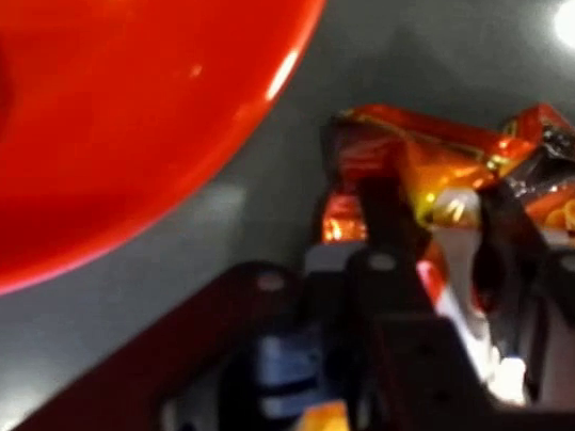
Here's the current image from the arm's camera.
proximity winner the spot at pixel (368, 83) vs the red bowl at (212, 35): the red bowl at (212, 35)
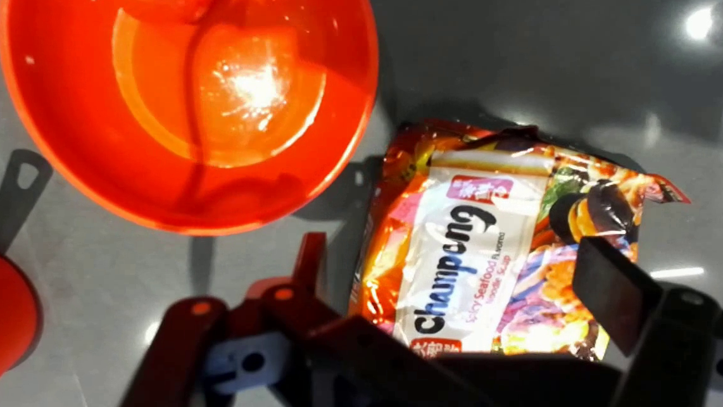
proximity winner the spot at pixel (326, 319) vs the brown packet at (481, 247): the spot at pixel (326, 319)
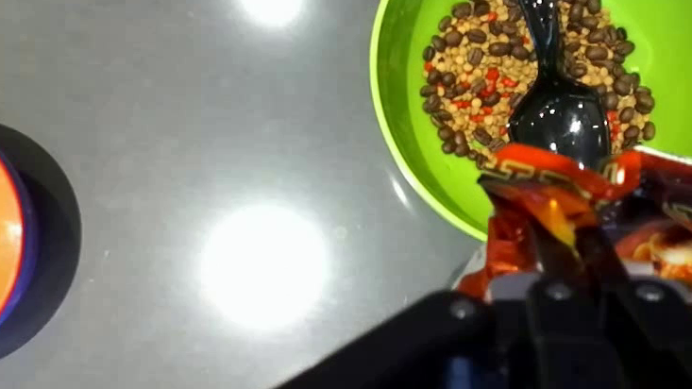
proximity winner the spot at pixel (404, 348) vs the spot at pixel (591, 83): the spot at pixel (404, 348)
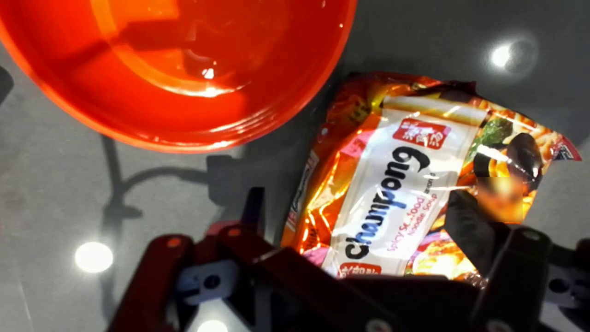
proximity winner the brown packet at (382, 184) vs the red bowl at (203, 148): the red bowl
